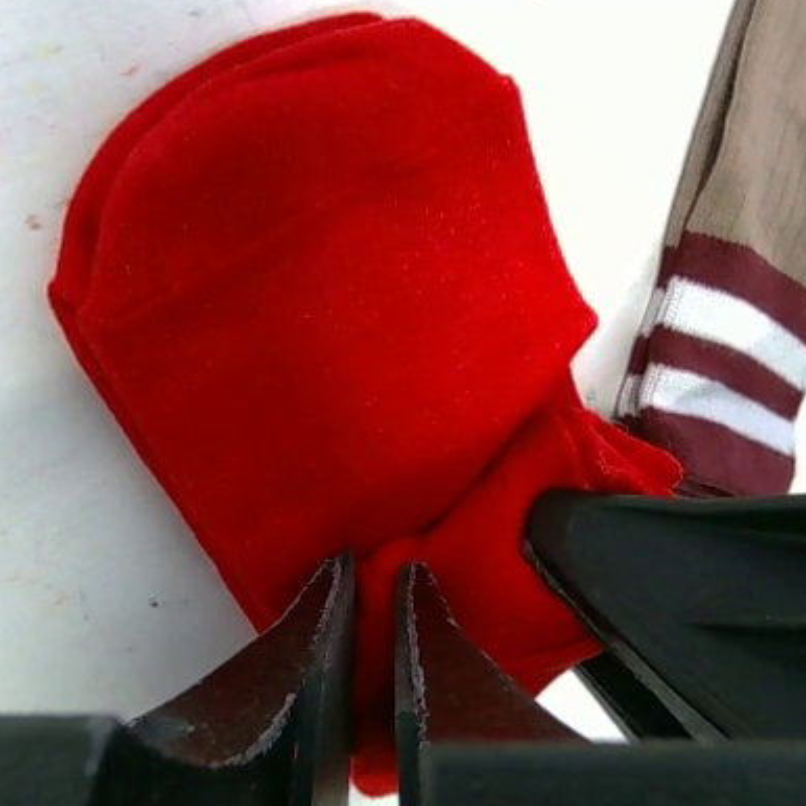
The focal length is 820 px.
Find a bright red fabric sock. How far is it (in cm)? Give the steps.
Position in the image: (316, 297)
Opposite edges: (223, 53), (460, 617)
Size in the image = √((460 - 223)² + (617 - 53)²) = 612 px
Physical size ≈ 9.7 cm
Distance = focal length · physical size / size in the image = 820 · 9.7 / 612 = 13.0 cm
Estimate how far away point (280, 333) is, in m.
0.125
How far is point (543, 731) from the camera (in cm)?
7.6
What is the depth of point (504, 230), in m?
0.137
